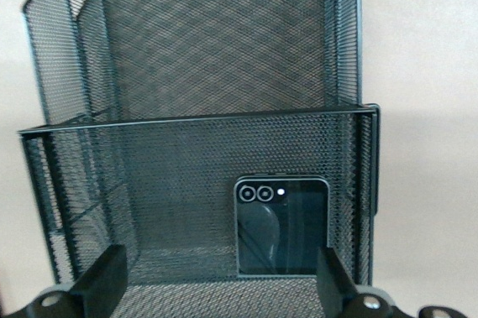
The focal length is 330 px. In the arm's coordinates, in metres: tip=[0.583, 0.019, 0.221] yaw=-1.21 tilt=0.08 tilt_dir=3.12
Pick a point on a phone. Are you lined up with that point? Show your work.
Phone: pixel (281, 209)
Going straight down, the gripper lands at: (234, 195)
Offset right in the image ≈ 0.034 m
Offset up in the image ≈ -0.011 m
Image right, in the arm's axes = (cos(yaw), sin(yaw)) = (cos(-1.21), sin(-1.21)) = (0.353, -0.936)
Image up, in the arm's axes = (-sin(yaw), cos(yaw)) = (0.936, 0.353)
Move = offset right · image right + offset up · image up = 0.034 · (0.353, -0.936) + (-0.011) · (0.936, 0.353) = (0.002, -0.036) m
New position = tip + move = (0.583, 0.019) + (0.002, -0.036) = (0.585, -0.017) m
Length of the move = √(0.002² + (-0.036)²) = 0.036 m
Lined up (within 0.02 m)? 0.036 ≥ 0.02, so no
